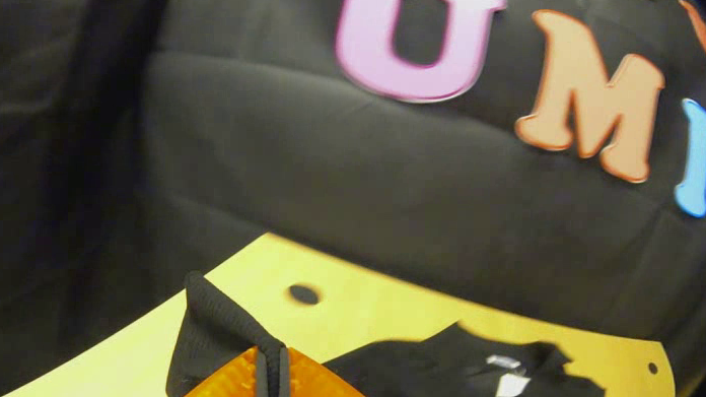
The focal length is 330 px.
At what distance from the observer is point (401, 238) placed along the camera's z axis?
0.558 m

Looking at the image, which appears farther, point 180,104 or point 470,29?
point 180,104

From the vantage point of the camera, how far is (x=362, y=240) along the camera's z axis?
1.873 feet

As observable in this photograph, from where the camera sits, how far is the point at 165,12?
0.539 metres

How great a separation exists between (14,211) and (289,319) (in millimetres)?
505

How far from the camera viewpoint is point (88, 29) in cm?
35.1

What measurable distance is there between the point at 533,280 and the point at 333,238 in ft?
1.311

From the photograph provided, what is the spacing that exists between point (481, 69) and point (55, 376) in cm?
71.3

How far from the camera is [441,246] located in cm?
54.9

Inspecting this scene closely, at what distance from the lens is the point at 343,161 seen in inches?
21.52

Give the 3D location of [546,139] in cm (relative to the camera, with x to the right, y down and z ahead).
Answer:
(33.9, -11.0, 47.2)

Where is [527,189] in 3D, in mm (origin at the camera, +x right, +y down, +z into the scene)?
(308, -17, 499)

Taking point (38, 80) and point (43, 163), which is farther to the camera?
point (43, 163)

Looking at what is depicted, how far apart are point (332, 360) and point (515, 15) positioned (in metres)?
0.665

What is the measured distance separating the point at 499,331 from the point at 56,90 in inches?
34.88

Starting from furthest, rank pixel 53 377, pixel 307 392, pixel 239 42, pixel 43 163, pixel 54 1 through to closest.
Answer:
pixel 239 42 → pixel 43 163 → pixel 54 1 → pixel 53 377 → pixel 307 392

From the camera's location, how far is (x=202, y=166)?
597 mm

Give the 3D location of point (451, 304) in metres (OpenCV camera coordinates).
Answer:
(0.175, 0.197, 0.499)

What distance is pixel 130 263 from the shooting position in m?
0.672

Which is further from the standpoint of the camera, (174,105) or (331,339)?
(174,105)

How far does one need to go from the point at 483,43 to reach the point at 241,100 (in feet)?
1.525

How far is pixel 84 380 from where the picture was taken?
156 millimetres

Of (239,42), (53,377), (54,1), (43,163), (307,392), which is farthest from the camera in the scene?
(239,42)
